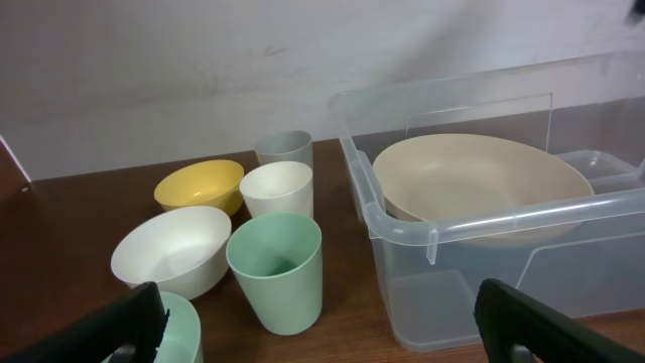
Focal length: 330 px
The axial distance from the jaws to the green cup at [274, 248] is 6.6in.
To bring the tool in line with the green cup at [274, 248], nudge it left.
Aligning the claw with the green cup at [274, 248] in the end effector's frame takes 1.7in left and 4.4in down.
